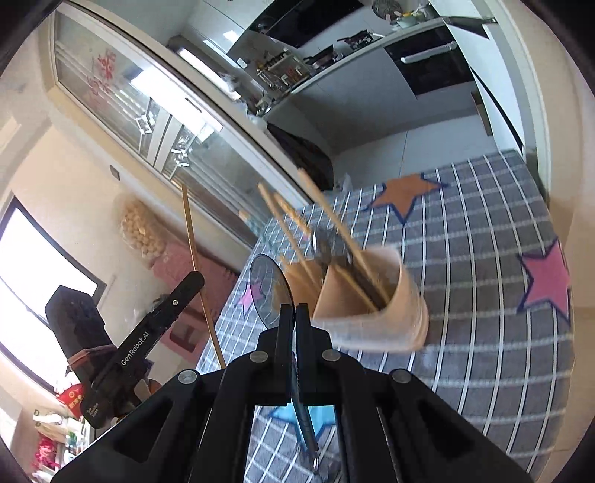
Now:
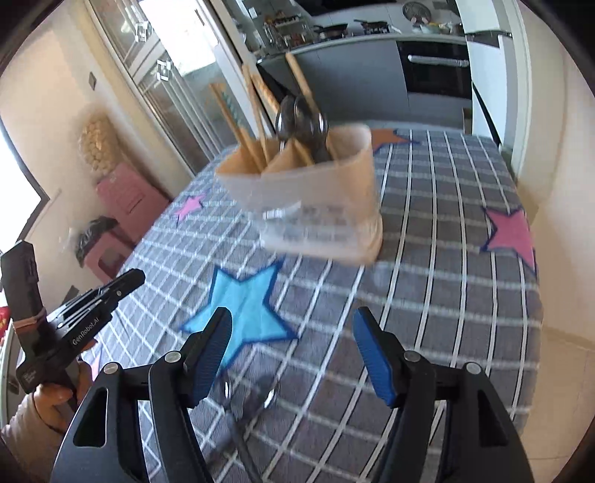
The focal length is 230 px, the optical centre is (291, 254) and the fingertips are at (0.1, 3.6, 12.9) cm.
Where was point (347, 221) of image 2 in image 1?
[396, 328]
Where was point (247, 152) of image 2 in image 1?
[294, 279]
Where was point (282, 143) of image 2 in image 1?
[323, 269]
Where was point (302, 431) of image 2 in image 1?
out of view
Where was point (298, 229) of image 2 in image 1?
[356, 332]
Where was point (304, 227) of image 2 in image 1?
[361, 331]
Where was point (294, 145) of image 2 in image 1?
[336, 270]
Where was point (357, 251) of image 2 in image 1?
[406, 345]
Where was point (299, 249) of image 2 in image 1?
[359, 347]
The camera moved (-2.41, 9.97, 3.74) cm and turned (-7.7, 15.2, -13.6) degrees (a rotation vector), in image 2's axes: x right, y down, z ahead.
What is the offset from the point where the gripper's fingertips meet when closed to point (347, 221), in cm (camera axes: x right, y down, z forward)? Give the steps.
In image 1: (396, 328)
Lens distortion: too large to triangulate
Depth: about 20.4 cm
Right of the camera: about 5.1 cm
Down from the camera: about -3.0 cm
Offset = (right, down, depth) - fingertips = (5.1, -3.0, 20.4) - (0.1, 3.6, 12.9) = (5.0, -6.6, 7.5) cm
Between the fingers? no
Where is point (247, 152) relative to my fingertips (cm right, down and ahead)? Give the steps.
In image 1: (294, 279)
Lens distortion: too large to triangulate
Depth: about 24.7 cm
Right of the camera: about -5.2 cm
Down from the camera: about -11.9 cm
Offset = (right, down, depth) - fingertips = (-5.2, -11.9, 24.7) - (0.1, 3.6, 12.9) = (-5.3, -15.5, 11.8) cm
Between the fingers? no
